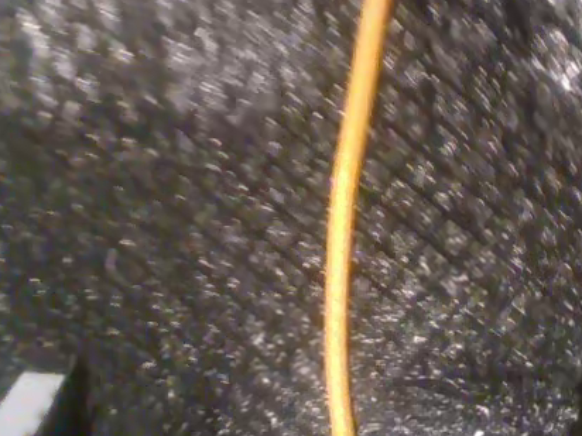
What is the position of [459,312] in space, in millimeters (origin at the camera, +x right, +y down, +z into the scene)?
(45, 25, 227)

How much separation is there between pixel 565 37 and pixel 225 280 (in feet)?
0.355

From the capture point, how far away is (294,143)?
0.224 metres

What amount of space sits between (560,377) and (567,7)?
96 millimetres

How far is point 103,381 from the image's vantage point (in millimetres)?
244

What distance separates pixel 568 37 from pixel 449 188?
4.8cm

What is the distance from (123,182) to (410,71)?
0.267 ft

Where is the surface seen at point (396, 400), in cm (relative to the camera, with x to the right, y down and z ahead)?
(2.8, 4.9, 23.4)

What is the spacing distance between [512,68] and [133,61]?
97 mm

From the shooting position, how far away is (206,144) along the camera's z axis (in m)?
0.227

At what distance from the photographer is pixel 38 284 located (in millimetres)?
240

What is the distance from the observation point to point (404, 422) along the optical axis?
235mm

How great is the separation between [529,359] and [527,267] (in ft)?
0.082

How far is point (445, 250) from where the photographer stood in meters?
0.224

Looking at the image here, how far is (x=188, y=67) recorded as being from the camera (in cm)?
22.3

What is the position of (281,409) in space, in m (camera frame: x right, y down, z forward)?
(-0.002, 0.052, 0.239)

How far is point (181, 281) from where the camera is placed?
0.235 meters

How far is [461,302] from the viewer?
22.7cm
